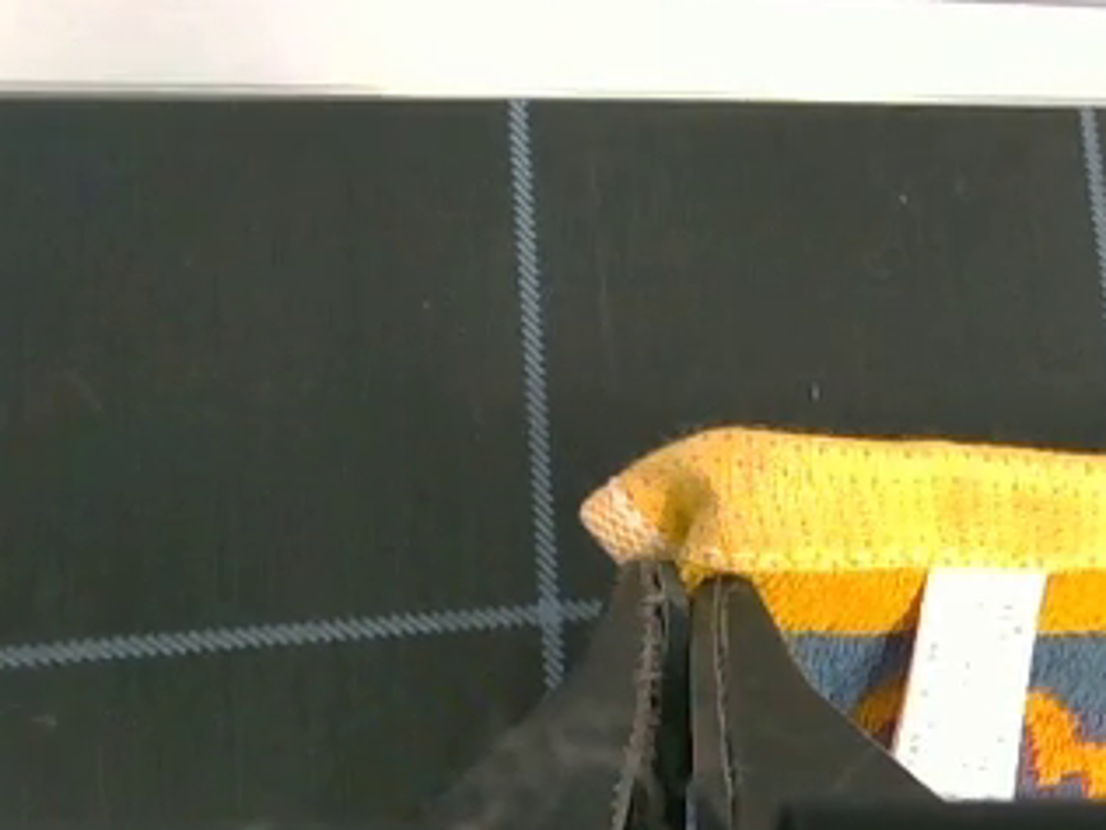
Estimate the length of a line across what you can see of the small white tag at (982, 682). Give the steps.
True span ≈ 1.4 cm
Opposite edges: (912, 673), (1027, 689)
Span in pixels = √((1027 - 912)² + (689 - 673)²) = 116 px
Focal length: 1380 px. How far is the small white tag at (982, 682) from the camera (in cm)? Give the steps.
Depth = focal length × true span / span in pixels = 1380 × 1.4 / 116 = 16.7 cm
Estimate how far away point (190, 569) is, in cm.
20.1
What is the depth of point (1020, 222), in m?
0.245
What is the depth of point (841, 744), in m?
0.096
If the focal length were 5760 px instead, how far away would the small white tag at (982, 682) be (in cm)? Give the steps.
Depth = focal length × true span / span in pixels = 5760 × 1.4 / 116 = 69.5 cm
